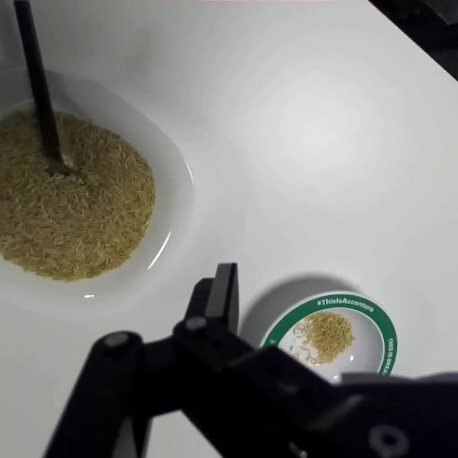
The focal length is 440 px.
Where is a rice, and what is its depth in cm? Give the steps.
Pixel: (61, 223)
Endpoints: (28, 271), (88, 122)
Span in pixels = sqrt((88 - 28)^2 + (271 - 122)^2) = 161 px
Physical span ≈ 15.2 cm
Distance = focal length * physical span / span in pixels = 440 * 15.2 / 161 = 41.5 cm
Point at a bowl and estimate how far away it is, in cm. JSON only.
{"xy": [369, 357], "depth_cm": 51.1}
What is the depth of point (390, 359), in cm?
50.1
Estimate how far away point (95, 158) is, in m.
0.389
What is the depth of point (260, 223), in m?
0.464
